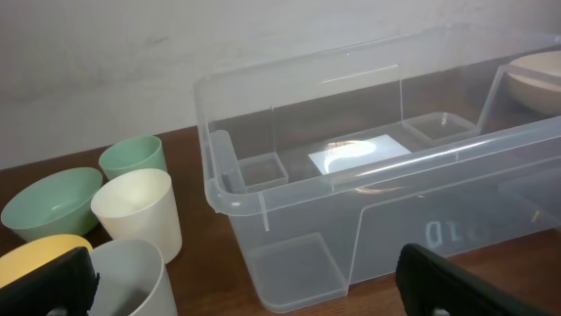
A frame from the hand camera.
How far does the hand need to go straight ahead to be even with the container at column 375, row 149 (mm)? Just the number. 330
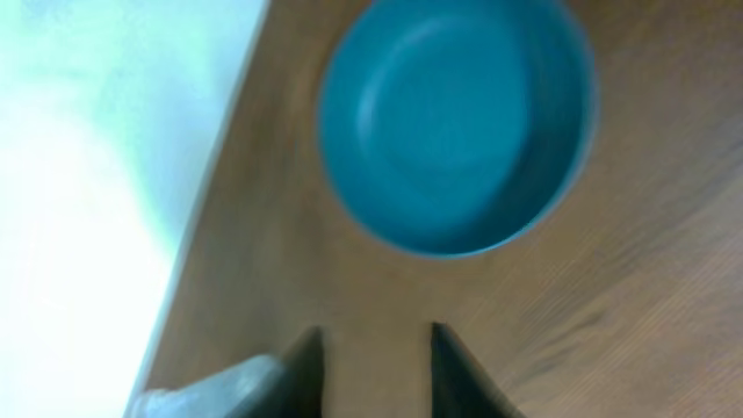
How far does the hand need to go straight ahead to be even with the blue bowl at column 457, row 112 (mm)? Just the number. 241
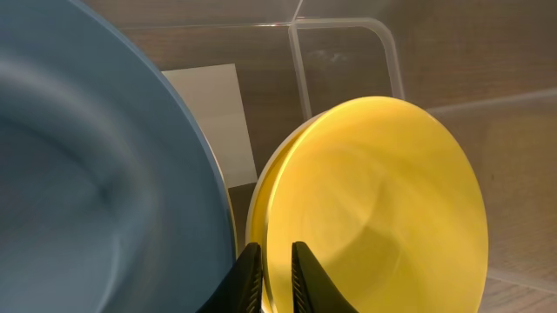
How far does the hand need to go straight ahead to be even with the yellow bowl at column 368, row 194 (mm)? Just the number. 61
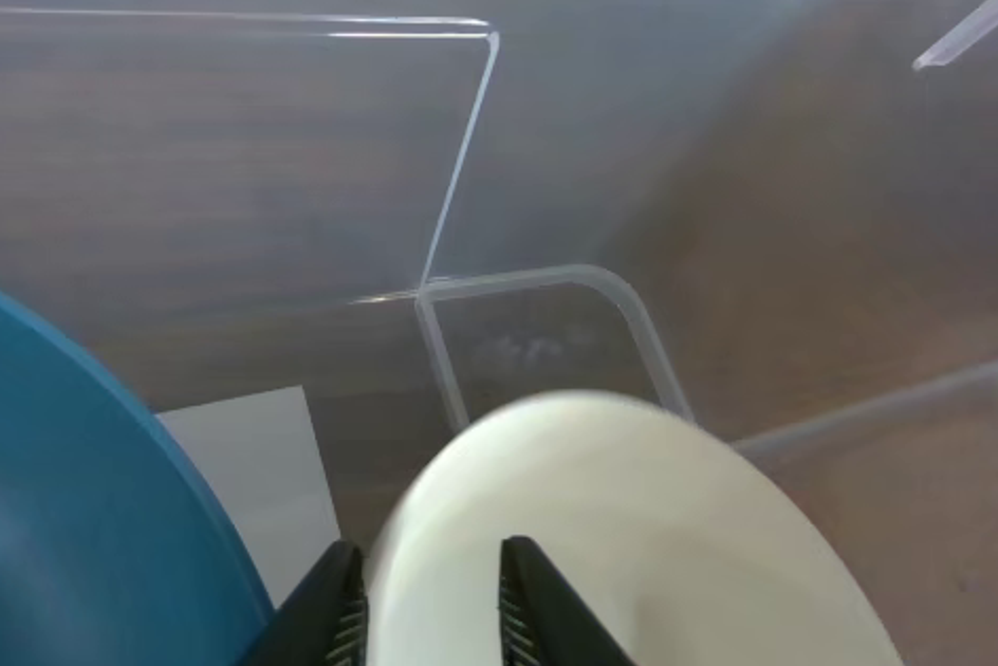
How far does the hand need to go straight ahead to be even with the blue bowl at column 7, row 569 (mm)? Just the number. 21
